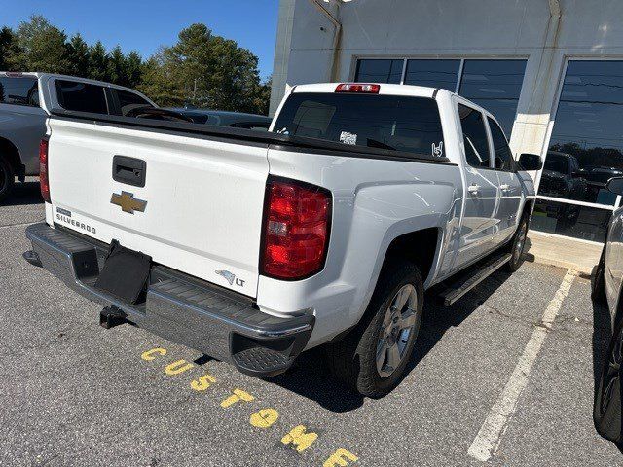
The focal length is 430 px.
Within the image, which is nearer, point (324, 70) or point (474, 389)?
point (474, 389)

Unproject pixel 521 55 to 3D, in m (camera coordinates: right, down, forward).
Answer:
(4.04, -3.42, 8.32)

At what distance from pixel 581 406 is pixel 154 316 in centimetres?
277

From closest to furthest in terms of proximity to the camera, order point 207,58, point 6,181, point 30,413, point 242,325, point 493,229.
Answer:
1. point 242,325
2. point 30,413
3. point 493,229
4. point 6,181
5. point 207,58

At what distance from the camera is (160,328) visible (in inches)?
82.5

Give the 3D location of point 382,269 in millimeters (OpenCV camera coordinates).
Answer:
(412, 207, 2521)

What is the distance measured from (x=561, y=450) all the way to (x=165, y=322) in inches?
88.9

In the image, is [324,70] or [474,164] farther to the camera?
[324,70]

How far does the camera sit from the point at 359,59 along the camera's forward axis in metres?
10.3

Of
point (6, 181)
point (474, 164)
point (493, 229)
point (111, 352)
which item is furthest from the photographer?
point (6, 181)

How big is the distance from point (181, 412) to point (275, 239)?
4.08ft

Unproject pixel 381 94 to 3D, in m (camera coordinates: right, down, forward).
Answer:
(0.55, -1.10, 3.43)

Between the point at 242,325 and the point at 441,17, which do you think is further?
the point at 441,17

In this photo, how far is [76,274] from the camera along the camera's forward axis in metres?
2.48

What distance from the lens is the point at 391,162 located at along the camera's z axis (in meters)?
2.30

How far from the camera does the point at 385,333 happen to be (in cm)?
263

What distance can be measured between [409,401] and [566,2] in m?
8.33

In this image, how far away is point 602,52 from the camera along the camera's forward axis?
24.8 ft

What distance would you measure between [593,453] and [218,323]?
2220mm

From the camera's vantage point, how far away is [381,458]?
2213 millimetres

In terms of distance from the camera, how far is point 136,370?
9.03 ft

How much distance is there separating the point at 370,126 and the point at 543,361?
2342 millimetres

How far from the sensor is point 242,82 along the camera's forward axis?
69250 millimetres
